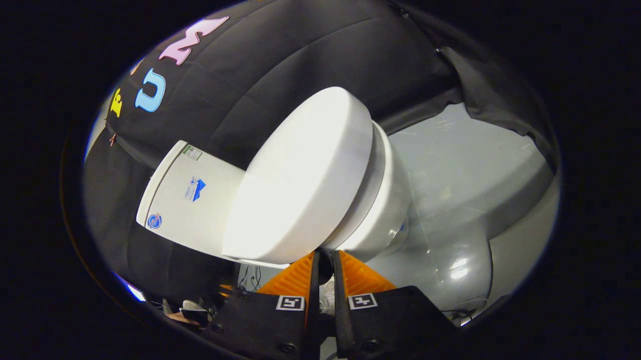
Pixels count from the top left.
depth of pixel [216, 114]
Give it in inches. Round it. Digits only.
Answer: 21
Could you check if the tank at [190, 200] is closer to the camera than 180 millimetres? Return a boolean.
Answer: False
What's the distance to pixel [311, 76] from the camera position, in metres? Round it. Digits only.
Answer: 0.43
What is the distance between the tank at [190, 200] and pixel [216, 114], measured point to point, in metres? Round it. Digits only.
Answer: 0.46
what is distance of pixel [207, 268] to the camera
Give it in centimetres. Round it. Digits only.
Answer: 81
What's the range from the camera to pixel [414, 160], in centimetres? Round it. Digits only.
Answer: 46
